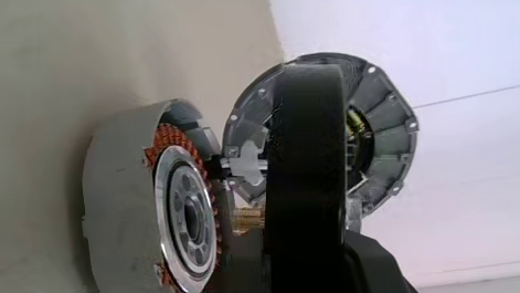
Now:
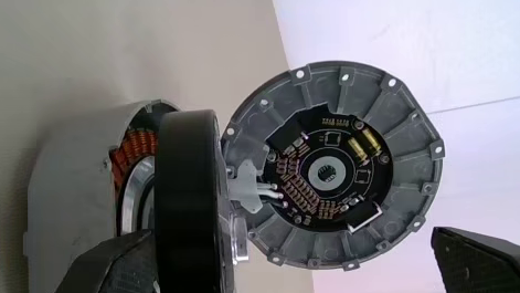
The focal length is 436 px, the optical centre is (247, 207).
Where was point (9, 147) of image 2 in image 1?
[62, 139]
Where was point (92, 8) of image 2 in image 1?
[116, 21]
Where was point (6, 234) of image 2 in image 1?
[63, 208]
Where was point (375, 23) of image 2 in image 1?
[369, 19]
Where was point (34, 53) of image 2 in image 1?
[76, 62]
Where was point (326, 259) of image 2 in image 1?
moved
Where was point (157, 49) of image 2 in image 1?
[168, 53]
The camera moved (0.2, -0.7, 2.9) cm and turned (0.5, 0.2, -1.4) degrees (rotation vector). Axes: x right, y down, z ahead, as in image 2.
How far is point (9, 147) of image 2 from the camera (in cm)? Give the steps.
Same point in image 1: (62, 139)
Lens distortion: small
With the camera's turn undone = (62, 139) rotated by (-0.5, -0.2, 1.4) degrees = (62, 138)
Shift in x = 62 - 9 = 53 px
Pixels from centre = 62 - 247 = -185 px
Depth = (focal length · move right - pixels from centre · move ahead) / shift = (436 · 0.2 - (-185) · 2.9) / 53 = (87.2 - (-536.5)) / 53 = 623.7 / 53 = 11.8 cm
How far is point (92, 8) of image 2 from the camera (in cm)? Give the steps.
Same point in image 1: (116, 21)
Lens distortion: small
With the camera's turn undone = (116, 21) rotated by (-0.5, -0.2, 1.4) degrees = (119, 22)
Shift in x = 119 - 92 = 27 px
Pixels from centre = 119 - 247 = -128 px
Depth = (focal length · move right - pixels from centre · move ahead) / shift = (436 · 0.2 - (-128) · 2.9) / 27 = (87.2 - (-371.2)) / 27 = 458.4 / 27 = 17.0 cm
